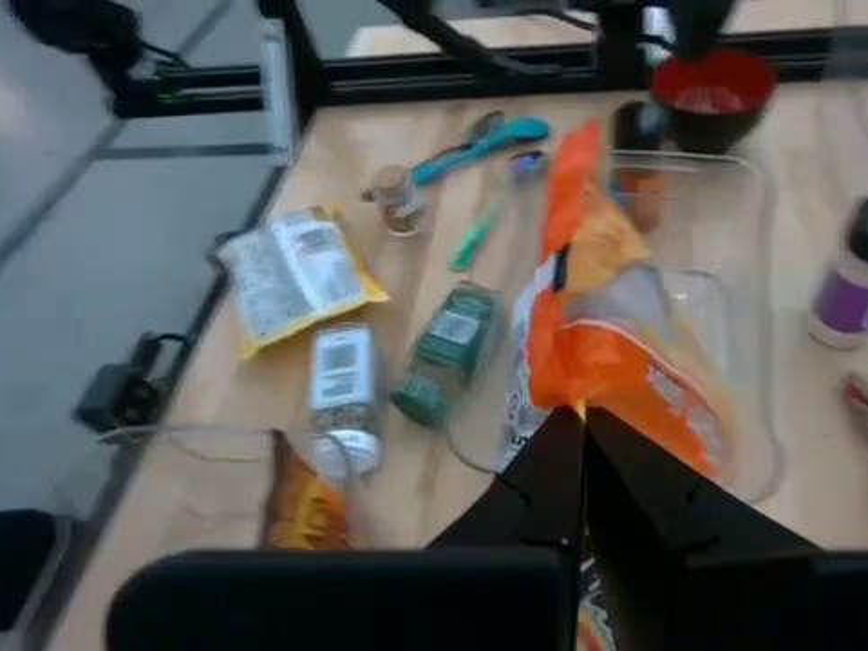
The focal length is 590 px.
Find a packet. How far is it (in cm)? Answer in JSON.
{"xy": [304, 281], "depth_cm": 48.1}
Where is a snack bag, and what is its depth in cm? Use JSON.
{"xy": [617, 355], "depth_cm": 11.7}
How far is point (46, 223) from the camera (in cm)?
205.0
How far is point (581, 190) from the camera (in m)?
0.137
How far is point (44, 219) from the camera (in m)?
2.065
